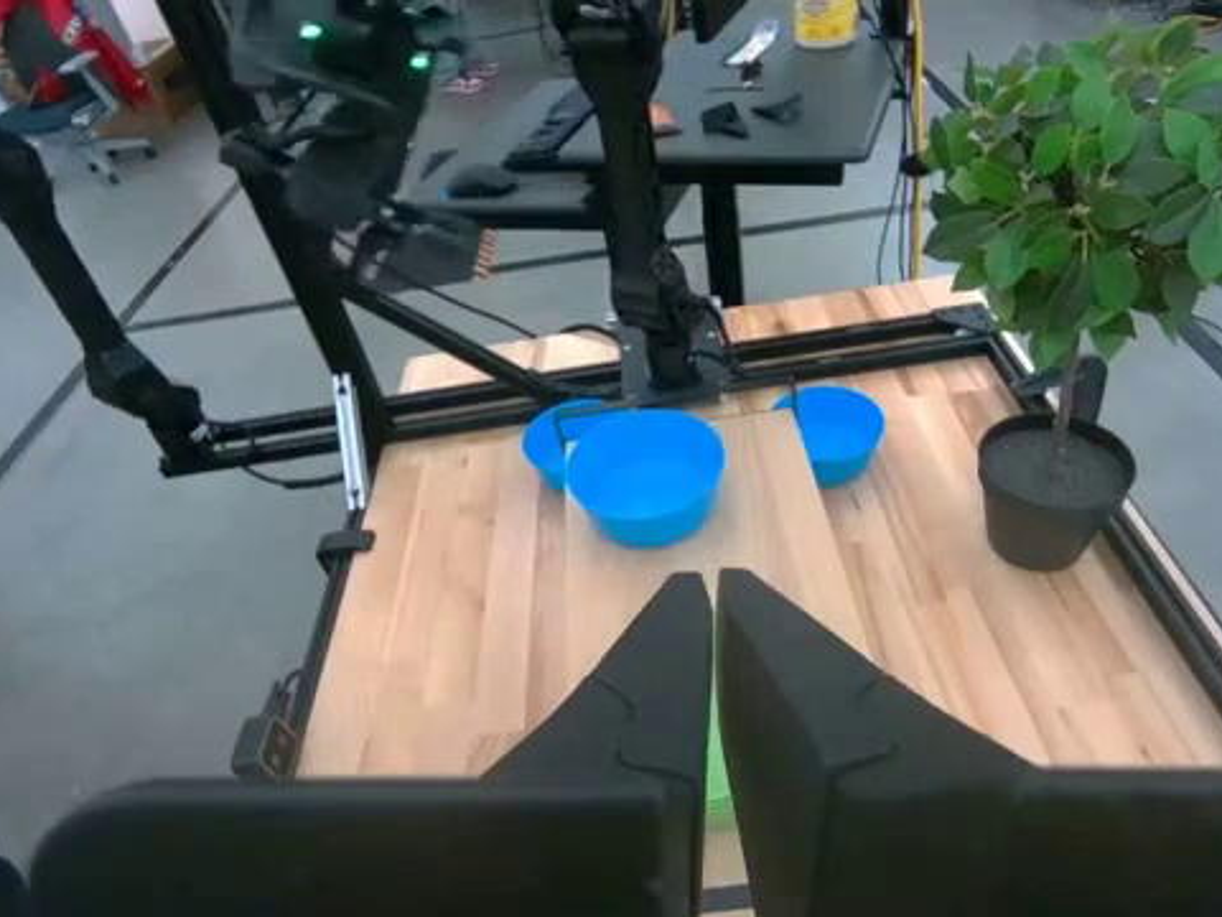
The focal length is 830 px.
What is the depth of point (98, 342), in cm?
85.8
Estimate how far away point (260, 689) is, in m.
1.784
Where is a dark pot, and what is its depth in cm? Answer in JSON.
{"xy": [1045, 523], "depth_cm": 66.8}
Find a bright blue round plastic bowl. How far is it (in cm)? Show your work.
Position in the image: (650, 459)
Endpoints: (568, 478), (719, 478)
Apparent size = 719 - 568 = 151 px
Actual size: about 11.1 cm
Distance from the camera = focal length * actual size / apparent size = 830 * 11.1 / 151 = 61.0 cm
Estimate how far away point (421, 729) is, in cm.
69.4
